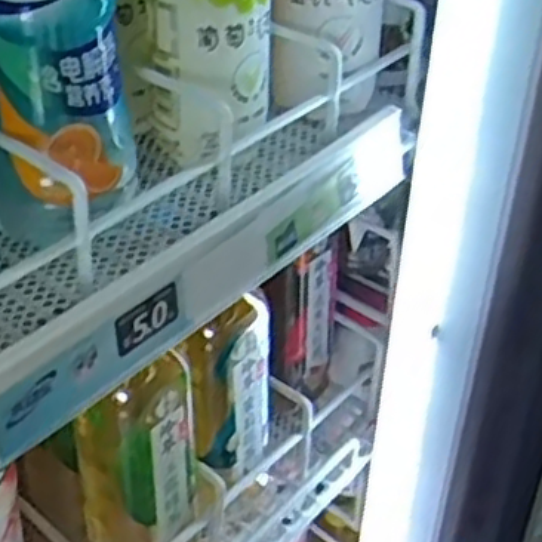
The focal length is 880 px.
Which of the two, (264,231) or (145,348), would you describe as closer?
(145,348)

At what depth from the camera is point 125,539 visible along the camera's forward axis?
0.526 metres

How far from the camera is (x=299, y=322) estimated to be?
2.079ft

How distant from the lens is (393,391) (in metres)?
0.607

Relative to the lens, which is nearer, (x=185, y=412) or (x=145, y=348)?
(x=145, y=348)

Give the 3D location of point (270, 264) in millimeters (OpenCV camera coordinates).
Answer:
(-1, -4, 427)

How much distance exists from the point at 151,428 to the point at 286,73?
208mm

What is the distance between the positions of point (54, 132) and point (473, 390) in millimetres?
349

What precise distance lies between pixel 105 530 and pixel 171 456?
0.226ft

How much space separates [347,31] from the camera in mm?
478

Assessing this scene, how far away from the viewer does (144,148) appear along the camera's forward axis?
48.8 centimetres

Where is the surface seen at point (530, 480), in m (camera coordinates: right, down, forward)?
(0.221, 0.178, 0.830)

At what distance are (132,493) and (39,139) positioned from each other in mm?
226

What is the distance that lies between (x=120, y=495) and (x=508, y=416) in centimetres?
40.7

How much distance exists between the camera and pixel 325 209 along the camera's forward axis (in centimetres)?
46.0

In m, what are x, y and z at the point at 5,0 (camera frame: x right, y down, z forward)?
(-0.102, -0.104, 0.322)

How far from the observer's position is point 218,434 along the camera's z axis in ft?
1.815

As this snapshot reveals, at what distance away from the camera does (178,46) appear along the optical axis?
0.418 metres

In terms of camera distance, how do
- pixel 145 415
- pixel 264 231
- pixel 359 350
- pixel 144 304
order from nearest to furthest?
pixel 144 304 → pixel 264 231 → pixel 145 415 → pixel 359 350

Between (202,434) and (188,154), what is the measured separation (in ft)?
0.608

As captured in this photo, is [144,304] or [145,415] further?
[145,415]

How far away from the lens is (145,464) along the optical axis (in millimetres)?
490

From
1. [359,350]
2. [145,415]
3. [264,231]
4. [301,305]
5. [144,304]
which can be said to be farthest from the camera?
[359,350]
